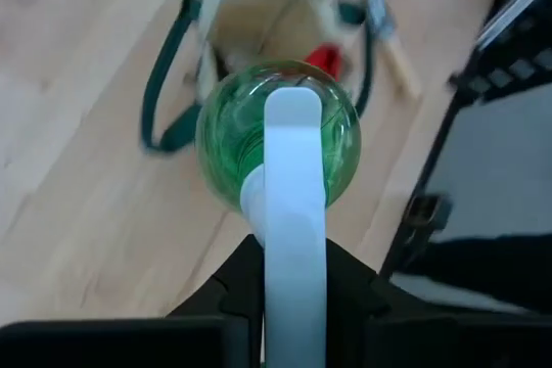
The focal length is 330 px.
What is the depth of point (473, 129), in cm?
51.8
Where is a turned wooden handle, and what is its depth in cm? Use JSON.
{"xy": [405, 73], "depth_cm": 47.3}
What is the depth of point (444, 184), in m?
0.493
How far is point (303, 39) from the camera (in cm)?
31.1
